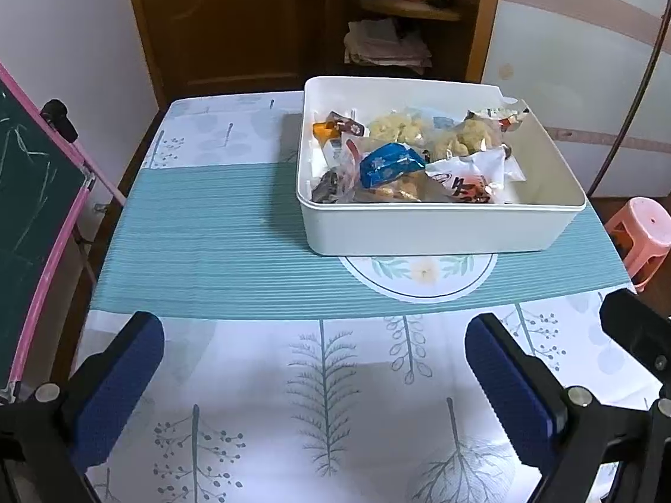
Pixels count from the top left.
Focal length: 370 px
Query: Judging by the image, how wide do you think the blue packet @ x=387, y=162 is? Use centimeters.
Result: 3.8cm.
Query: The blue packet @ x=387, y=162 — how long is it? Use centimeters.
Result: 6.6cm.
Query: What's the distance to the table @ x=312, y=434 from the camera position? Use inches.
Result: 10.4in.
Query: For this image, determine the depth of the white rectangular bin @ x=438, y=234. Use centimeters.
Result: 34.4cm.
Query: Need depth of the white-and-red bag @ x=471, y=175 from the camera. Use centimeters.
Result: 36.0cm.
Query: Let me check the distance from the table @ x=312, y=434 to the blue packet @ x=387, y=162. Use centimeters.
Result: 27.3cm.
